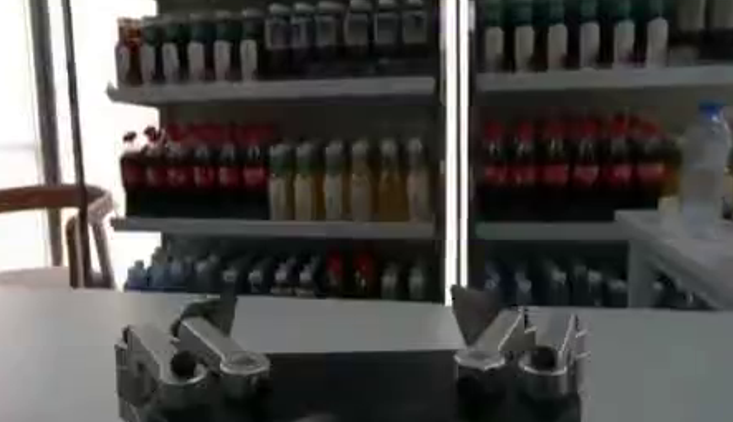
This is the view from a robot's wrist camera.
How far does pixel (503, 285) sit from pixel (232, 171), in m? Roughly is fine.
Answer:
0.8
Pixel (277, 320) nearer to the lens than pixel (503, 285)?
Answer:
yes
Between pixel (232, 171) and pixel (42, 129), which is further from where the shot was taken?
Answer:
pixel (42, 129)
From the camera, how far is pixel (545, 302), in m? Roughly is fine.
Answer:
1.4
